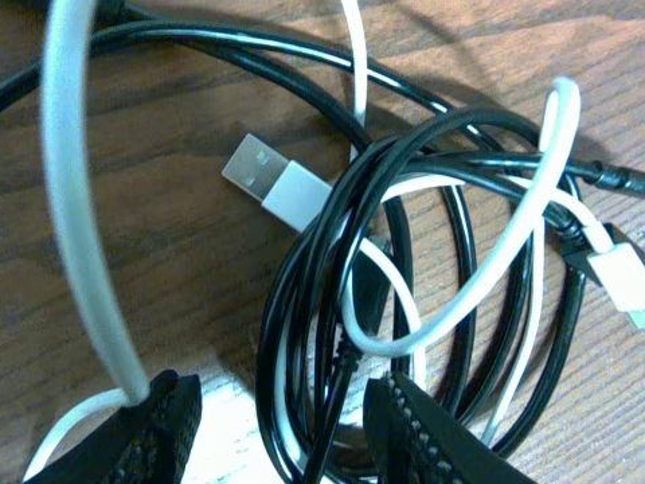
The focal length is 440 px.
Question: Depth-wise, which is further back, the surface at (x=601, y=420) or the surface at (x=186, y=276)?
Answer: The surface at (x=601, y=420)

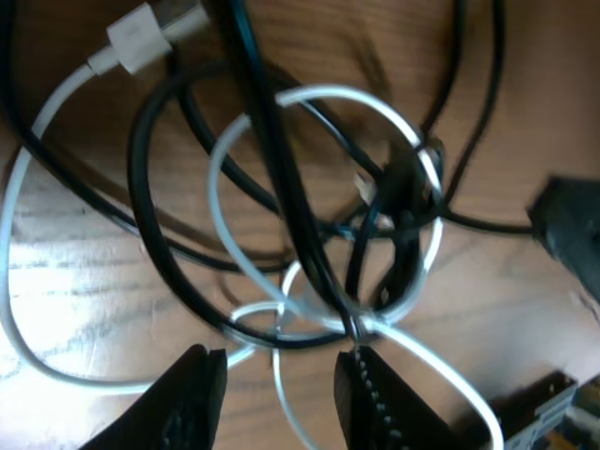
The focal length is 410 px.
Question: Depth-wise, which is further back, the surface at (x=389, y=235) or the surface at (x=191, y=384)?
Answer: The surface at (x=389, y=235)

